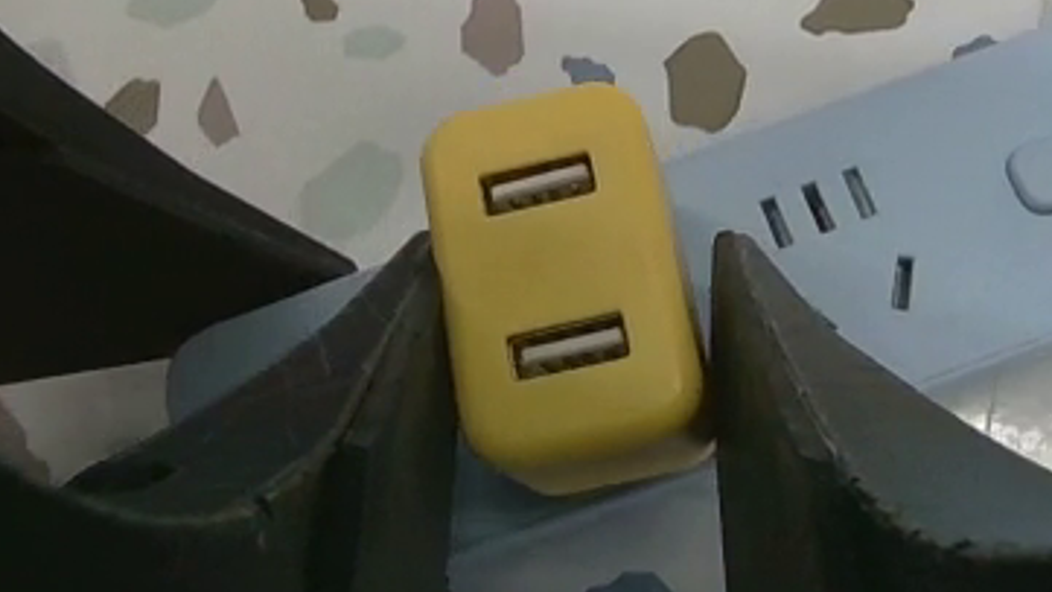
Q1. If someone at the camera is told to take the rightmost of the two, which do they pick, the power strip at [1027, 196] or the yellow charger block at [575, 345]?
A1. the power strip

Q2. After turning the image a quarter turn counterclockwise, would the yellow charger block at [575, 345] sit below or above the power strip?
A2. below

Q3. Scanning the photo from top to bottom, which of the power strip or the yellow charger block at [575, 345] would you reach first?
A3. the power strip

